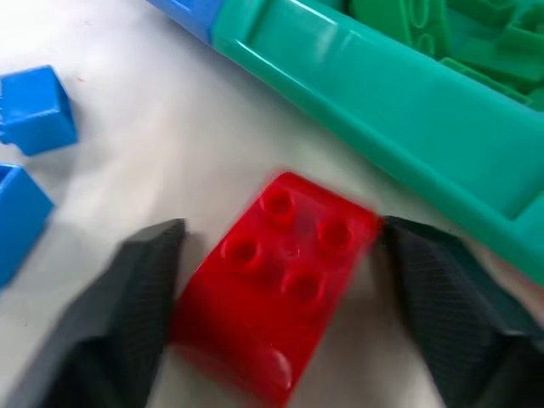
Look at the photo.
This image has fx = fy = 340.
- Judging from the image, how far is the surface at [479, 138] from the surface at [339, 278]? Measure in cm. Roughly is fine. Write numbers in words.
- four centimetres
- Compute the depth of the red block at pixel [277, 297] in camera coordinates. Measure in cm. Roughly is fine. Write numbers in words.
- eight centimetres
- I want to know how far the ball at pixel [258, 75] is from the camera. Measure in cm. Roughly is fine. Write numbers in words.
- ball not visible
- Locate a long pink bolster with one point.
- no long pink bolster in this image
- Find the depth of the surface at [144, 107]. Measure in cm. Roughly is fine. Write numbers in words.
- fourteen centimetres
